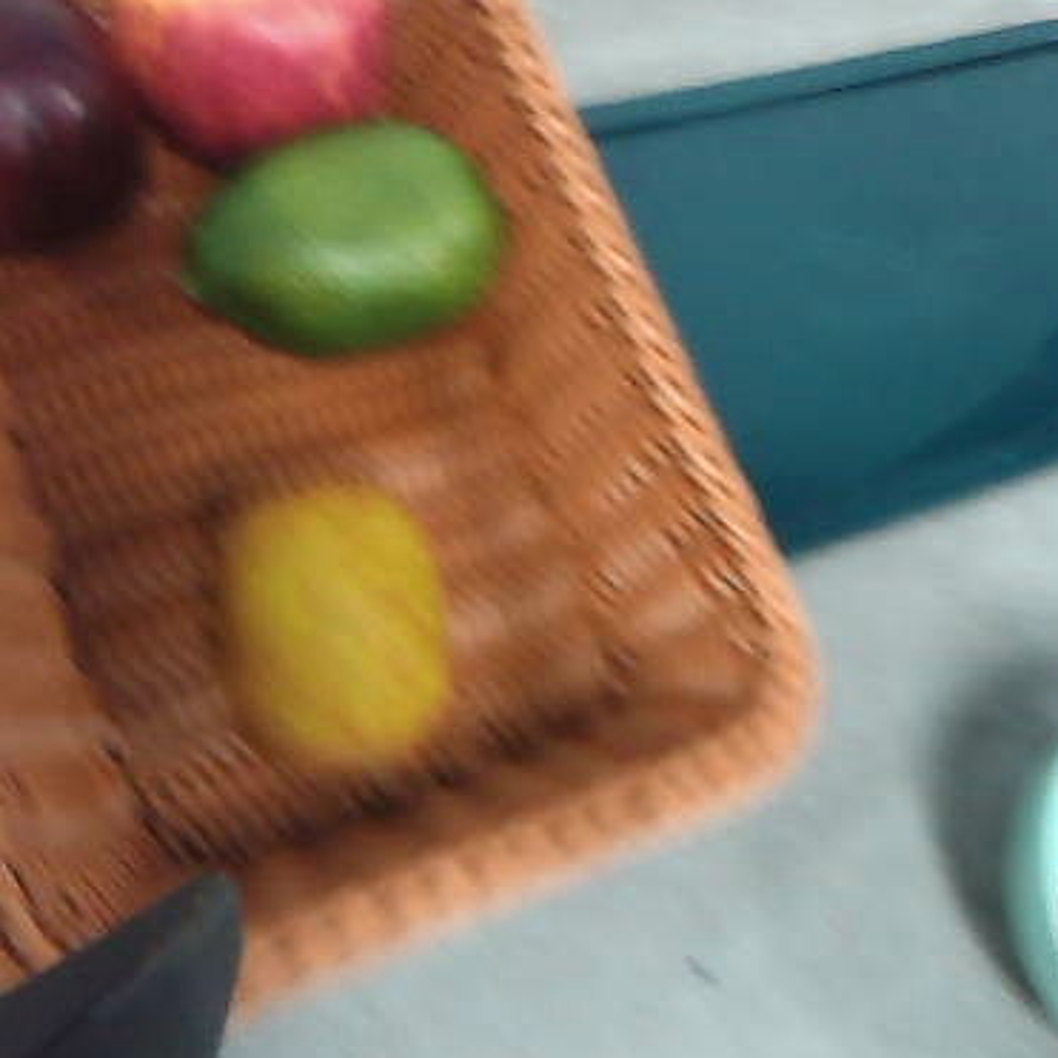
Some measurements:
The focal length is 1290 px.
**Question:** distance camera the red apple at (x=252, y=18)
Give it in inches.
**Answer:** Roughly 12.6 inches from the viewpoint.

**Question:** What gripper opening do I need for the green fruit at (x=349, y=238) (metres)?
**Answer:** It's about 0.055 metres across.

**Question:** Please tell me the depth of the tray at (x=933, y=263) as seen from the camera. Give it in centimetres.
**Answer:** Depth: 45.0 centimetres.

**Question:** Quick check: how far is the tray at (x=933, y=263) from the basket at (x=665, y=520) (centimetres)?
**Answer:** Estimated: 17.3 centimetres.

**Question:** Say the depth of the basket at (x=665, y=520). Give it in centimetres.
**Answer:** Looks like 33.9 centimetres.

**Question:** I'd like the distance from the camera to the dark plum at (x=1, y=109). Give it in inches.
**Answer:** I'd estimate 12.0 inches.

